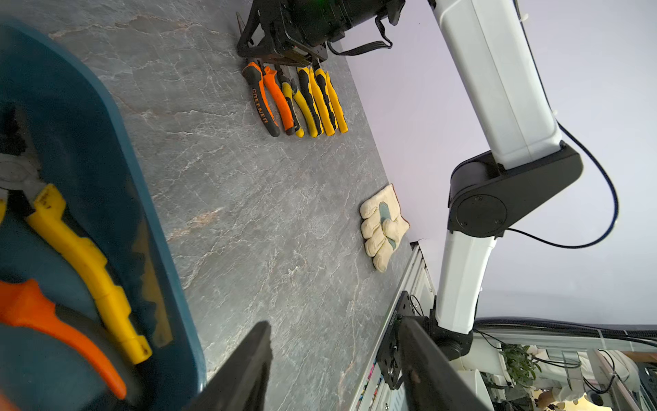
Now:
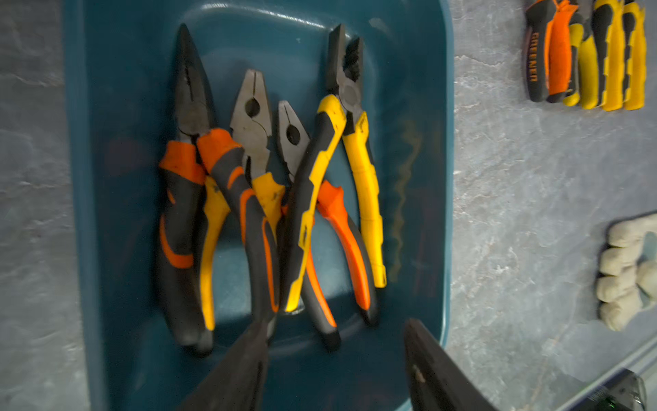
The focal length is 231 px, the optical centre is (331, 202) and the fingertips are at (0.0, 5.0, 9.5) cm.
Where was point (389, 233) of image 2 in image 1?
[138, 298]
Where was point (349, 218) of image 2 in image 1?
[63, 308]
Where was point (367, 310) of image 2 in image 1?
[126, 398]
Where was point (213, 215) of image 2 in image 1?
out of view
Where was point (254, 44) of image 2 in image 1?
out of view
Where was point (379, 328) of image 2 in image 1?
[157, 402]
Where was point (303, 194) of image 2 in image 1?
out of view
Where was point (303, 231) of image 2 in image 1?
out of view
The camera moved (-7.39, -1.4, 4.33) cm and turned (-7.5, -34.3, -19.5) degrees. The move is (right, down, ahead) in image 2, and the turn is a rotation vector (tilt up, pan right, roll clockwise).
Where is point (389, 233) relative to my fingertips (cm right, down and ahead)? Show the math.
In image 1: (138, 298)
Lens distortion: small
Without the rotation = (138, 298) rotated by (7.5, 34.3, 19.5) degrees = (299, 215)
Parallax in x = 299 − 389 = -90 px
Pixels from centre = 299 − 331 = -32 px
Depth = (focal length × move right − pixels from centre × move ahead) ÷ parallax = (231 × (-7.39) − (-32) × 4.33) ÷ (-90) = (-1707.09 − (-138.56)) ÷ (-90) = -1568.53 ÷ (-90) = 17.4 cm
Right of the camera = (x − centre x) × depth ÷ focal length = (389 − 331) × 17.4 ÷ 231 = 4.4 cm
Down from the camera = (y − centre y) × depth ÷ focal length = (233 − 202) × 17.4 ÷ 231 = 2.3 cm
Offset = (right, down, depth) − fingertips = (4.4, 2.3, 17.4) − (0.0, 5.0, 9.5) = (4.4, -2.7, 7.9) cm
Between the fingers? no
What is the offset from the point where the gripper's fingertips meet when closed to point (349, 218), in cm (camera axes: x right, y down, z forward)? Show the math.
In image 1: (63, 308)
Lens distortion: small
Without the rotation = (63, 308) rotated by (7.5, 34.3, 19.5) degrees = (263, 202)
Parallax in x = 263 − 349 = -86 px
Pixels from centre = 263 − 331 = -68 px
Depth = (focal length × move right − pixels from centre × move ahead) ÷ parallax = (231 × (-7.39) − (-68) × 4.33) ÷ (-86) = (-1707.09 − (-294.44)) ÷ (-86) = -1412.65 ÷ (-86) = 16.4 cm
Right of the camera = (x − centre x) × depth ÷ focal length = (349 − 331) × 16.4 ÷ 231 = 1.3 cm
Down from the camera = (y − centre y) × depth ÷ focal length = (218 − 202) × 16.4 ÷ 231 = 1.1 cm
Offset = (right, down, depth) − fingertips = (1.3, 1.1, 16.4) − (0.0, 5.0, 9.5) = (1.3, -3.9, 6.9) cm
Between the fingers? no
